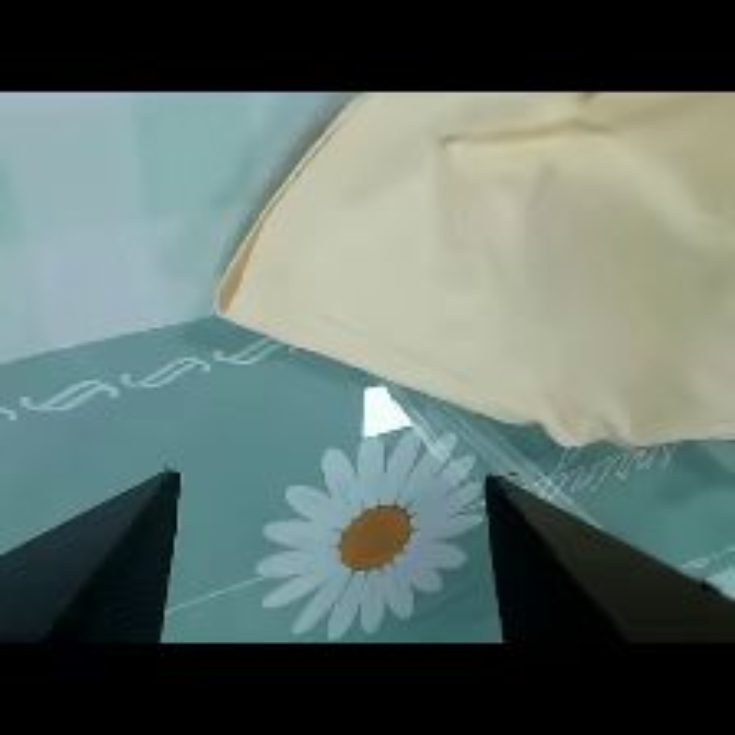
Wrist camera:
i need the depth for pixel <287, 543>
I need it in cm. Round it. 35 cm
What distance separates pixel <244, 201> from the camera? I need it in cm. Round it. 28 cm
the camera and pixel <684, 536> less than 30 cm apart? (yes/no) no
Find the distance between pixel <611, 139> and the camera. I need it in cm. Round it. 33 cm
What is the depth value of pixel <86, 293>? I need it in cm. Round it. 27 cm
